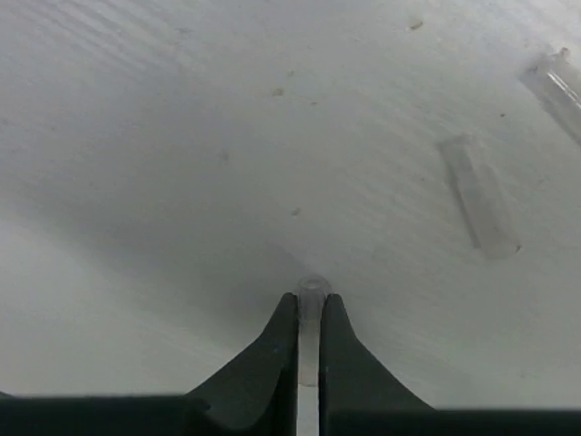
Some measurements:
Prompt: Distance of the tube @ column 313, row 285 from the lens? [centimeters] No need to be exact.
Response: 15

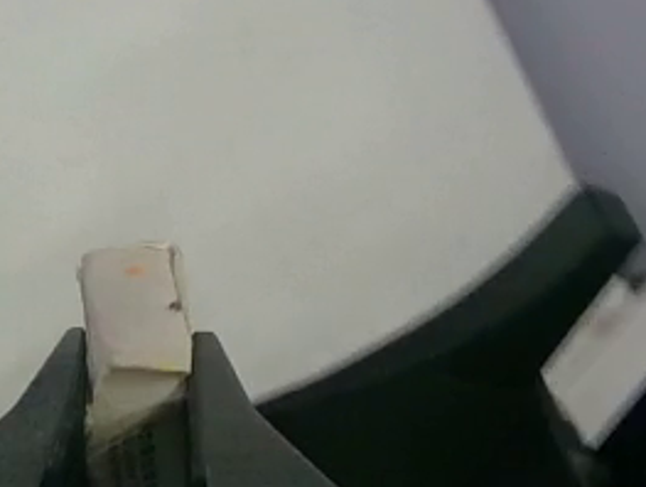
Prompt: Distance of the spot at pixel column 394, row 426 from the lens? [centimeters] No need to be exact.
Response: 23

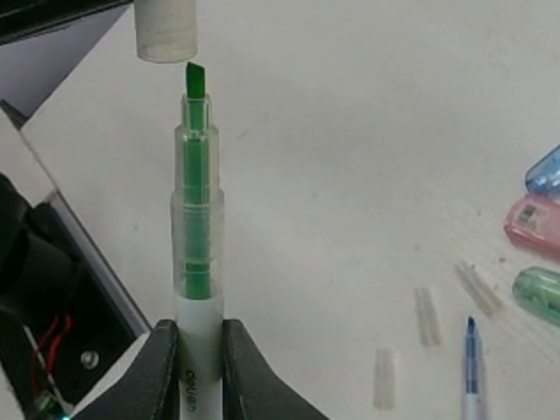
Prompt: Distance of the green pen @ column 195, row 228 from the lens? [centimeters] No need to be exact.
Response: 13

